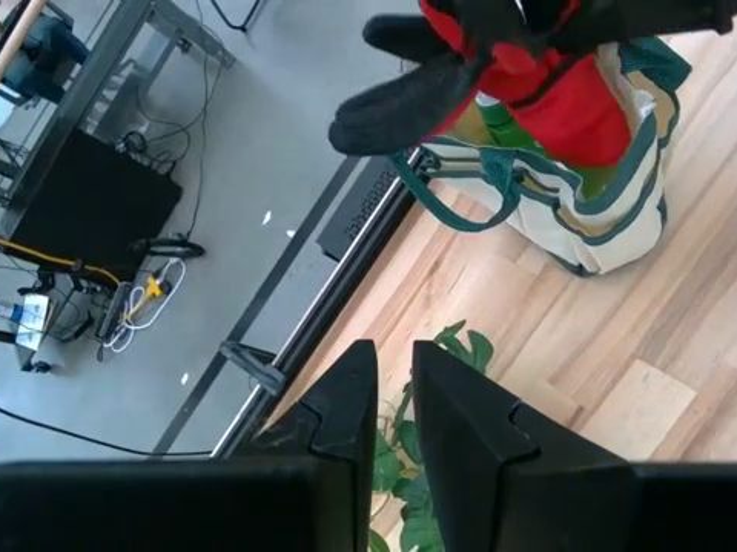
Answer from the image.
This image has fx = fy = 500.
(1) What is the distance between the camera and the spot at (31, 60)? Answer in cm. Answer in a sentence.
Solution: The spot at (31, 60) sits 243.2 cm from the camera.
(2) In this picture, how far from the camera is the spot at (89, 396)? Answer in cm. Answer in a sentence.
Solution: In this image, the depth of the spot at (89, 396) is roughly 225.7 cm.
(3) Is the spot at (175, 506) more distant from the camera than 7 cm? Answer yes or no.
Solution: No
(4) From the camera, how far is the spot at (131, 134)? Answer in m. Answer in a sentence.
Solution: From where the picture was taken, the spot at (131, 134) is about 2.704 m away.
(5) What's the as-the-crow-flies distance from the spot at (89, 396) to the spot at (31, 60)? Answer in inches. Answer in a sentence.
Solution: In the real scene, the spot at (89, 396) and the spot at (31, 60) are separated by 67.2 in, point to point.
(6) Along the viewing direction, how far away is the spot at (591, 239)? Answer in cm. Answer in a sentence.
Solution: In camera coordinates, the spot at (591, 239) has a depth of 30.3 cm.
